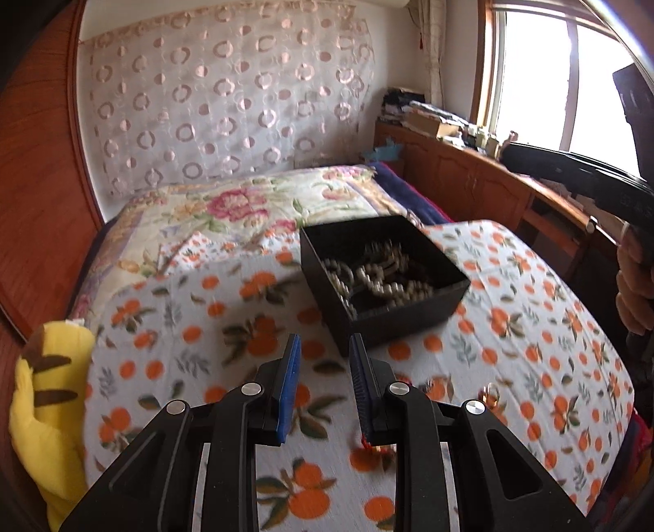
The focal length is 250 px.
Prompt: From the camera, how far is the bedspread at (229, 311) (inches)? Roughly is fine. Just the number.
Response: 9

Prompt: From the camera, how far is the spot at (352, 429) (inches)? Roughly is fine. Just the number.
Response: 6

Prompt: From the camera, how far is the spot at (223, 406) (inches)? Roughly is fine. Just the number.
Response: 3

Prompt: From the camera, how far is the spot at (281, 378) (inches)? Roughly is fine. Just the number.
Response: 3

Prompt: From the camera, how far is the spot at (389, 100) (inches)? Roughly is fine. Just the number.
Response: 69

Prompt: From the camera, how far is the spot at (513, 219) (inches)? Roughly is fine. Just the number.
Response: 43

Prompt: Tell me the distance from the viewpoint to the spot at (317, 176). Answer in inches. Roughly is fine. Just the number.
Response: 49

